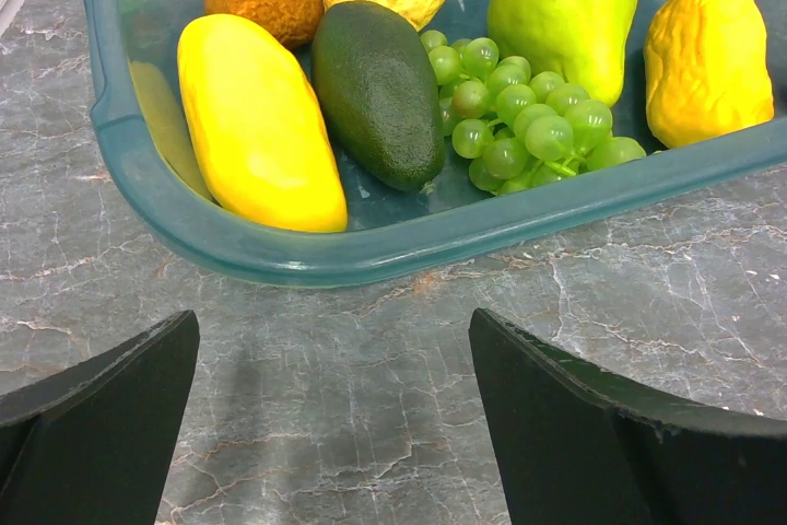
<question>If the wrist camera were rolled a half turn about its viewing axis before the shot, which side of the yellow fruit @ column 708, row 82 would the dark green avocado appear on, left or right? Return JSON.</question>
<answer>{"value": "right"}</answer>
<question>If this photo were rotated 90 degrees clockwise, would the dark green avocado end up above or below the yellow fruit @ column 708, row 82? Return JSON.</question>
<answer>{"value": "above"}</answer>
